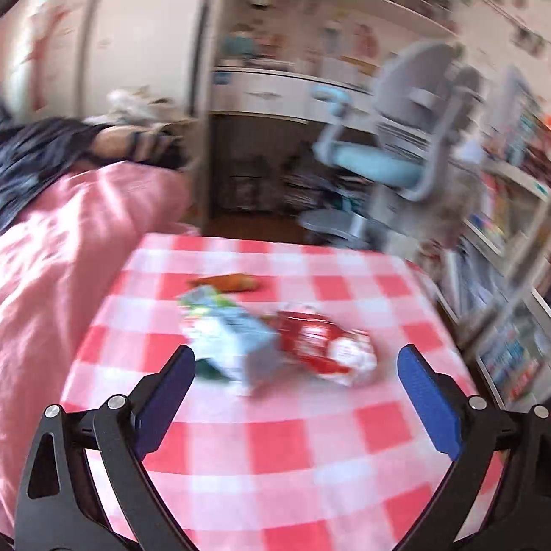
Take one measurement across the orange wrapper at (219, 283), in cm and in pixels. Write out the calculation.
Actual size ≈ 9.9 cm
Edges: (190, 286), (260, 281)
Size in pixels = √((260 − 190)² + (286 − 281)²) = 70 px
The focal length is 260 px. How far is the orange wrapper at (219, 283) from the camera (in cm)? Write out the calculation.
Depth = focal length × actual size ÷ size in pixels = 260 × 9.9 ÷ 70 = 36.8 cm
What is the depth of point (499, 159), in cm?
61.4
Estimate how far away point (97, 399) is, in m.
0.185
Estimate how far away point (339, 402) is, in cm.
24.8
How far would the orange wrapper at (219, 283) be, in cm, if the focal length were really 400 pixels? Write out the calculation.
Depth = focal length × actual size ÷ size in pixels = 400 × 9.9 ÷ 70 = 56.6 cm
